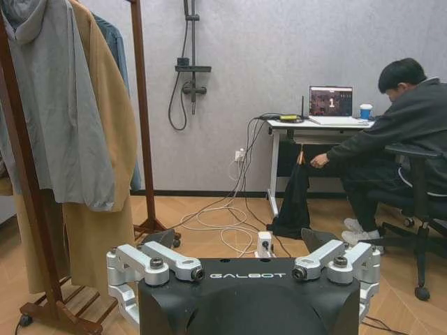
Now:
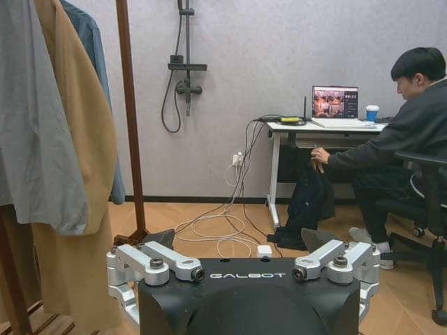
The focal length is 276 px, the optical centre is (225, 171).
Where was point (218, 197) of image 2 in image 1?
[221, 191]
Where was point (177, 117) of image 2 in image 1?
[183, 116]
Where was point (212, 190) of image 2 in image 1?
[216, 184]
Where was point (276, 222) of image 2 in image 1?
[275, 214]
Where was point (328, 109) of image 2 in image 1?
[324, 108]
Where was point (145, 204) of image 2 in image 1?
[154, 196]
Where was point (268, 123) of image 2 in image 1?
[268, 121]
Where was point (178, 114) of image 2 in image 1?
[184, 112]
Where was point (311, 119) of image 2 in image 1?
[309, 117]
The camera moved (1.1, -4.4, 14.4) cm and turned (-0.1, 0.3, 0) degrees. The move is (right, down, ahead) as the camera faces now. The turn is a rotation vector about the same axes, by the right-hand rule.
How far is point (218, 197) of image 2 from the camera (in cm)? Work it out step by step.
In image 1: (221, 191)
Lens distortion: small
Without the rotation = (221, 191) rotated by (0.1, -0.3, 0) degrees = (220, 191)
Parallax in y = 191 - 197 = -6 px, too small to triangulate
Depth by eye ≈ 238.3 cm
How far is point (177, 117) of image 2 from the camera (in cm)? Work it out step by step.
In image 1: (183, 116)
Lens distortion: small
Without the rotation = (183, 116) rotated by (0.1, -0.3, 0) degrees = (182, 115)
Parallax in x = 182 - 177 = 5 px, too small to triangulate
Depth by eye ≈ 217.2 cm
